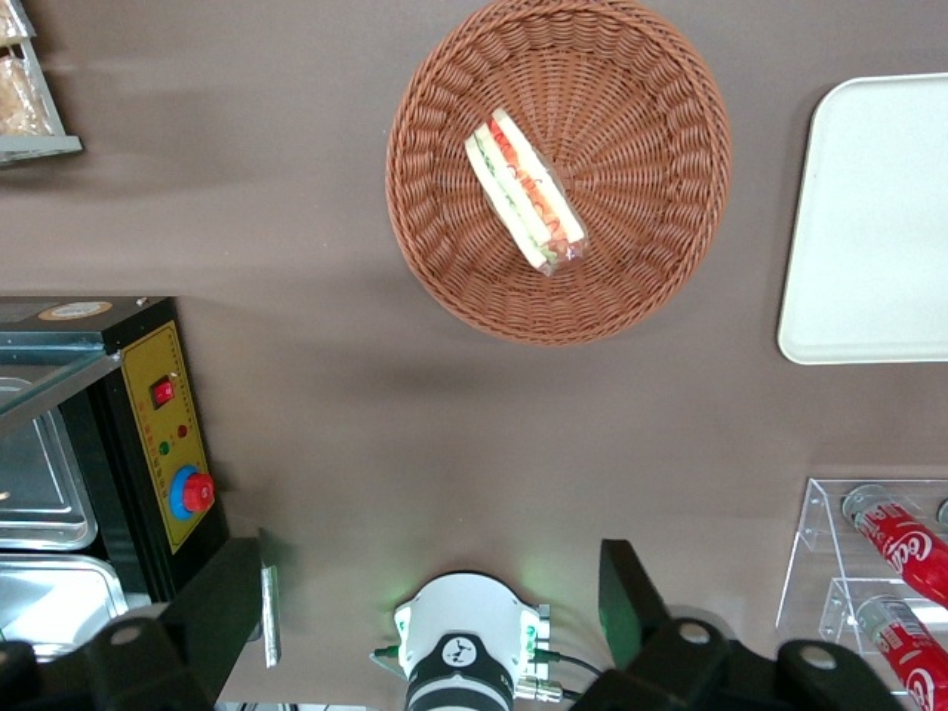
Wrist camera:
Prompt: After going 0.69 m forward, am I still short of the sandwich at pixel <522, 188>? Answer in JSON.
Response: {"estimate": false}

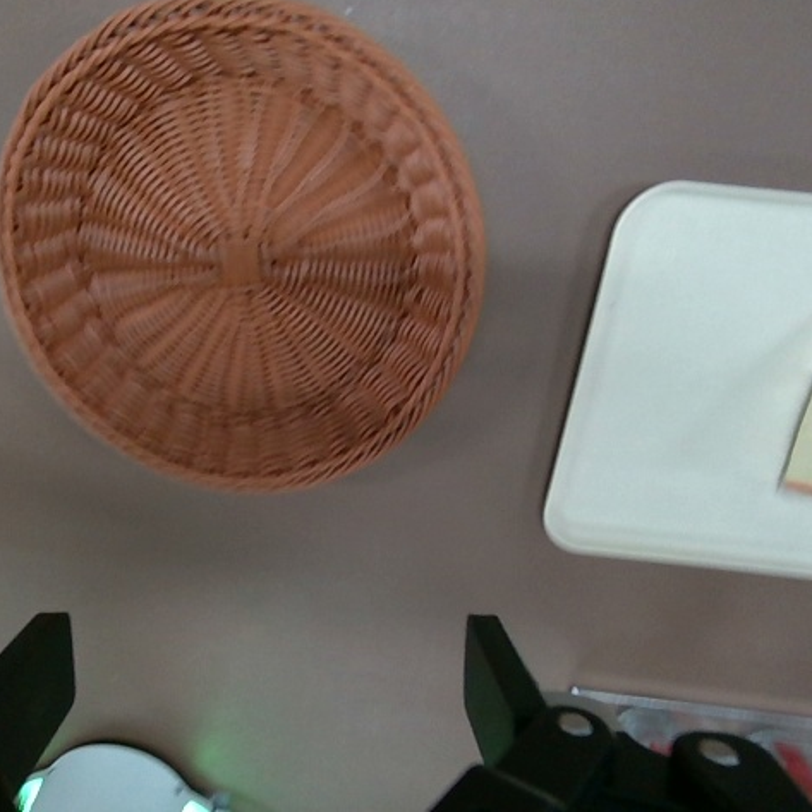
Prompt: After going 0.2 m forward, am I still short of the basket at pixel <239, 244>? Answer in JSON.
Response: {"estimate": true}

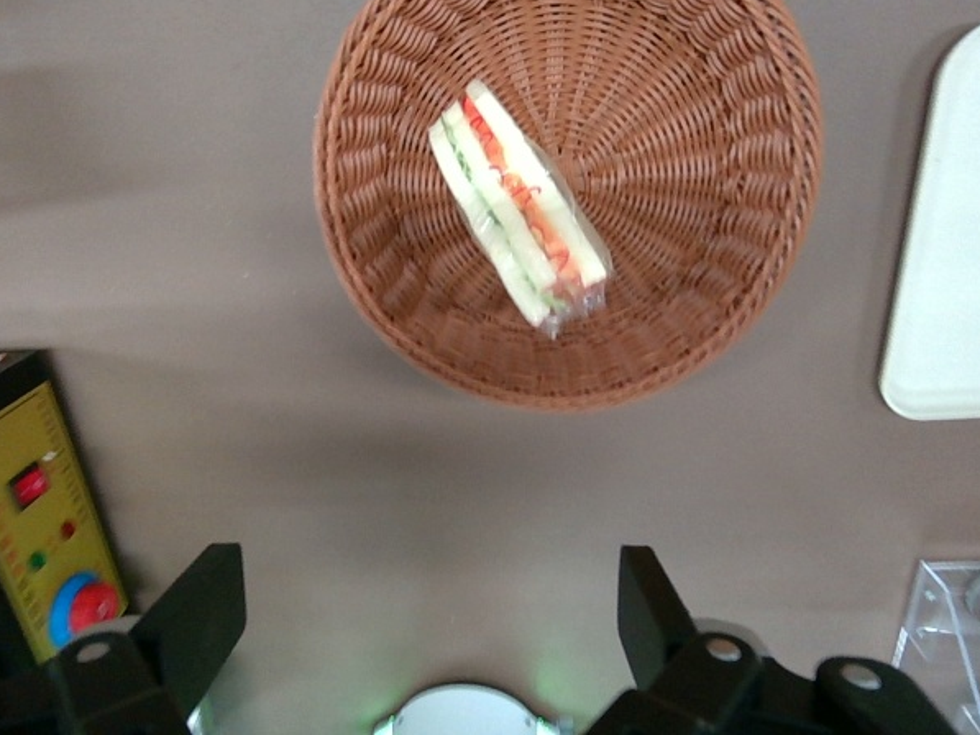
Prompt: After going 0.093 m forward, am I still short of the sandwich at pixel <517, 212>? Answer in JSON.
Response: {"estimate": true}

